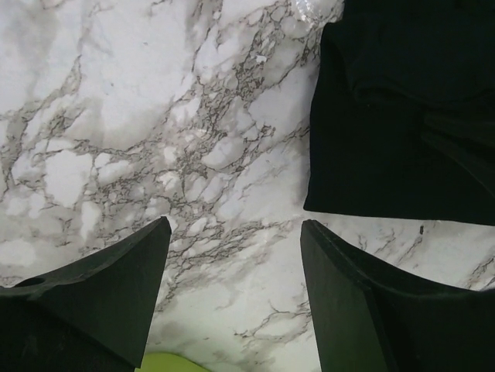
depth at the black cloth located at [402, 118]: 24.3 cm
